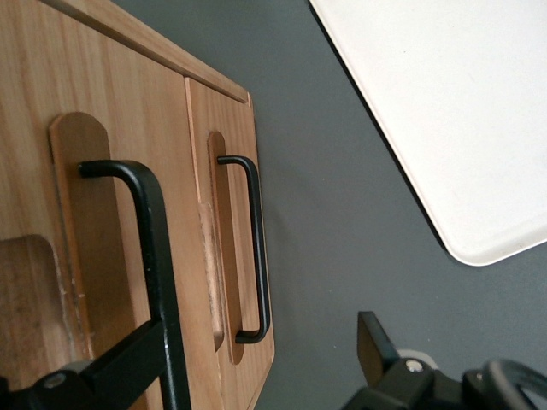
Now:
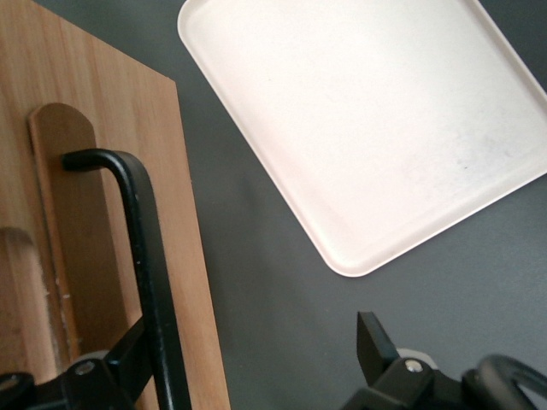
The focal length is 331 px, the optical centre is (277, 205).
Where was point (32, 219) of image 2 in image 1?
moved
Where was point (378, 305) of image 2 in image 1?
[496, 296]
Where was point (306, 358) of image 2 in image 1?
[410, 343]
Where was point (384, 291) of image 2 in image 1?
[505, 282]
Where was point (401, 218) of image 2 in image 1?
[536, 209]
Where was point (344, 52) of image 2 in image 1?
[497, 26]
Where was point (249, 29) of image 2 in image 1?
out of view
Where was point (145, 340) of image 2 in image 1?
on the gripper
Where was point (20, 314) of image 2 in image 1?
moved
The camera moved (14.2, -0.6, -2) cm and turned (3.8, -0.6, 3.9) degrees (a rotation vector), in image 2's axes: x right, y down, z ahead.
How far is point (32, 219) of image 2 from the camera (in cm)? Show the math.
In image 1: it moved, so can't triangulate
Depth ≈ 12.8 cm
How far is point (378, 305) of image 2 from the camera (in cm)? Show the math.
In image 1: (496, 296)
Lens distortion: small
Corrected for the turn = (496, 296) rotated by (-3.8, 0.6, -3.9) degrees = (512, 305)
Shift in x = 512 − 378 = 134 px
Pixels from centre = 512 − 277 = 235 px
Depth = (focal length × move right − pixels from centre × move ahead) ÷ shift = (331 × 14.2 − 235 × (-2)) ÷ 134 = (4700.2 − (-470)) ÷ 134 = 5170.2 ÷ 134 = 38.6 cm
